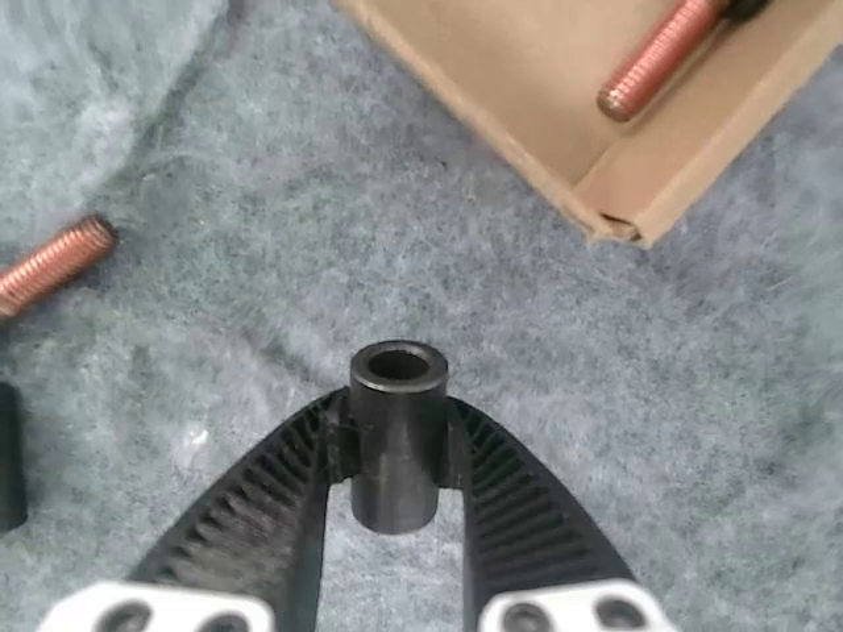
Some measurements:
What's the upright sleeve's width?
=> around 2.7 cm
Whats the length of the upright sleeve
=> around 3.9 cm
